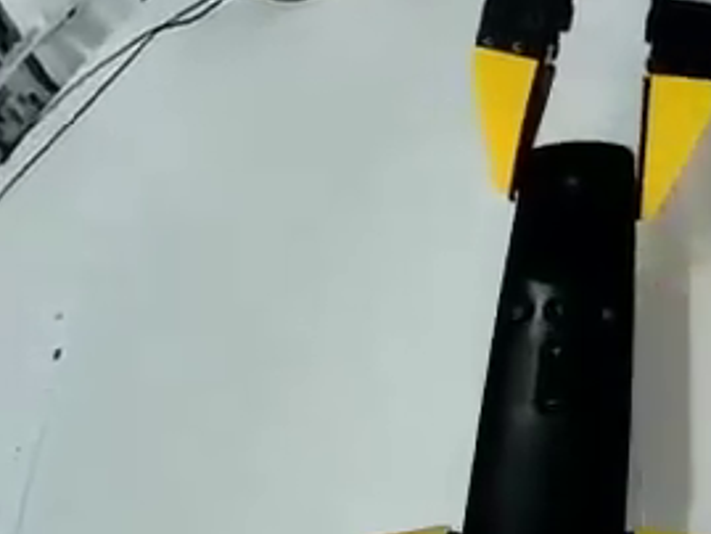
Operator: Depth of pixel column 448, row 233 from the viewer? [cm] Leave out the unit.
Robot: 23.6
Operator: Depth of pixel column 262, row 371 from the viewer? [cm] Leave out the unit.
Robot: 24.4
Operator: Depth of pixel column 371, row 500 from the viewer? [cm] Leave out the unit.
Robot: 18.5
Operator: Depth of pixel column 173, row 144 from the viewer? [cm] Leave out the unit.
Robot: 43.3
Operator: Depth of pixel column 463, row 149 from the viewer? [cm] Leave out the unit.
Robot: 26.3
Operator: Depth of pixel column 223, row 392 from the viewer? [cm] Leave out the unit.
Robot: 24.9
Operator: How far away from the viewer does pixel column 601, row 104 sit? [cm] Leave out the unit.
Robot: 23.8
